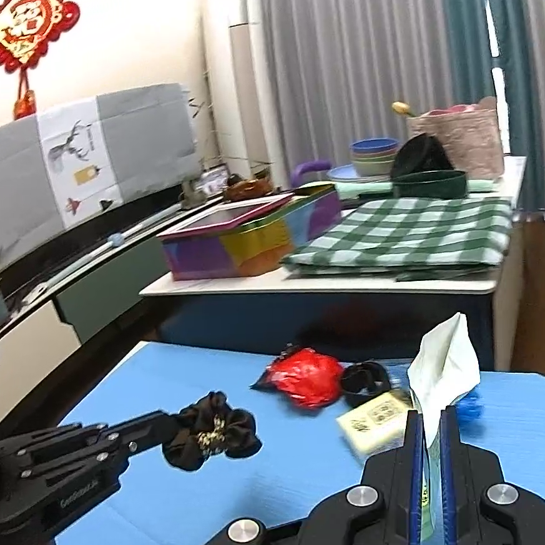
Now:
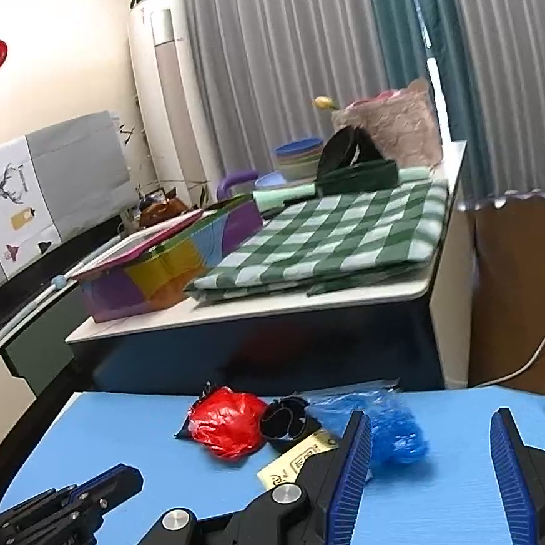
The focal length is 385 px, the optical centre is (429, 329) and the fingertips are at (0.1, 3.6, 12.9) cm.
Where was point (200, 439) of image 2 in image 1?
[283, 388]
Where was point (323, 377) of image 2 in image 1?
[396, 349]
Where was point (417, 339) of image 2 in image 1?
[481, 328]
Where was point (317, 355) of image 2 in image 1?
[392, 330]
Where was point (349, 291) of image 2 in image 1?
[431, 282]
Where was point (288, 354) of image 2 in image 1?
[369, 327]
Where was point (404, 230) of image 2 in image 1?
[478, 238]
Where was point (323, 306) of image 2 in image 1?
[407, 290]
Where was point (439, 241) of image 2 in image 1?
[505, 250]
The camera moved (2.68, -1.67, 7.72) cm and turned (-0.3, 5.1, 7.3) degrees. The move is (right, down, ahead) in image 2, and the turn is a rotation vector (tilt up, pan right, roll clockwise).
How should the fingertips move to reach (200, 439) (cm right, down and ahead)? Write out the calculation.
In image 1: (283, 388)
Lens distortion: too large to triangulate
Depth by eye: about 28.8 cm
Right of the camera: about -20.4 cm
Down from the camera: about 9.7 cm
From the fingertips = (right, down, depth) - fingertips = (-20.4, 9.7, 28.8) - (0.1, 3.6, 12.9) = (-20.5, 6.1, 15.9) cm
Between the fingers? no
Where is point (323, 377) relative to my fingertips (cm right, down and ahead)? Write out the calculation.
In image 1: (396, 349)
Lens distortion: too large to triangulate
Depth by eye: about 34.9 cm
Right of the camera: about -10.0 cm
Down from the camera: about 4.5 cm
From the fingertips = (right, down, depth) - fingertips = (-10.0, 4.5, 34.9) - (0.1, 3.6, 12.9) = (-10.1, 0.9, 22.0) cm
Between the fingers? no
